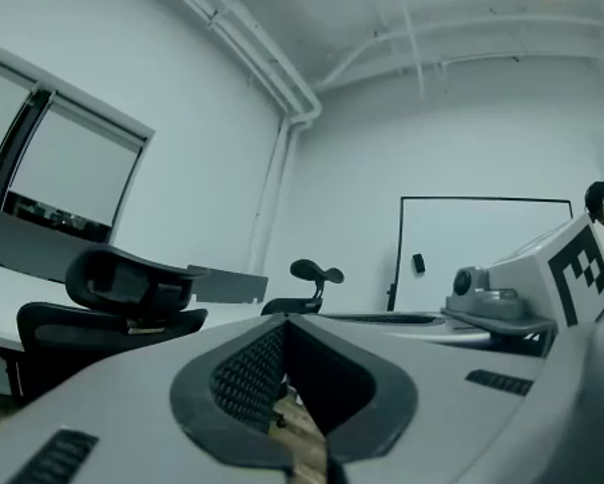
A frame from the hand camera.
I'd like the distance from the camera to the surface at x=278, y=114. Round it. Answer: 195 cm.
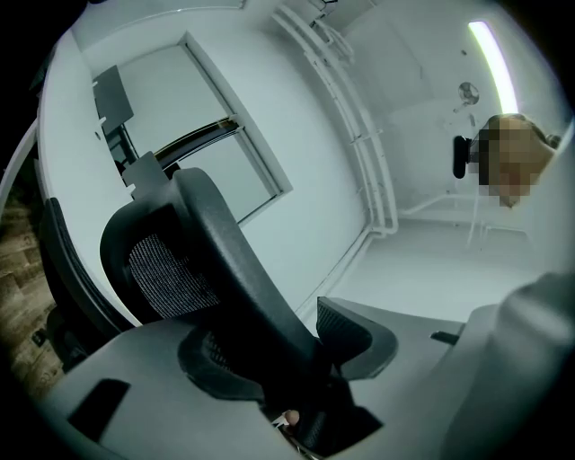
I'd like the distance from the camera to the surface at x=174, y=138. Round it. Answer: 73 cm.
